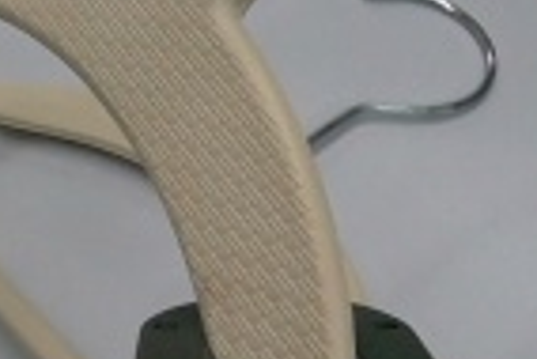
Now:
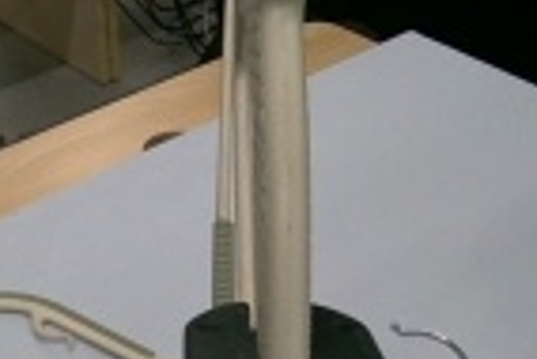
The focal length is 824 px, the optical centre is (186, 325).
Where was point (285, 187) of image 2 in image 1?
moved
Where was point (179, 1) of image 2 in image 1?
out of view
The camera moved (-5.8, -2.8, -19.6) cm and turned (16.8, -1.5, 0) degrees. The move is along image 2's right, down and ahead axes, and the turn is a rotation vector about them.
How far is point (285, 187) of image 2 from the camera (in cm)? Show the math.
Same point in image 1: it moved, so can't triangulate
Estimated depth ≈ 8.1 cm
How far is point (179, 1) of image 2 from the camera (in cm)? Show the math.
Same point in image 1: out of view, so can't triangulate
Estimated depth ≈ 192.1 cm
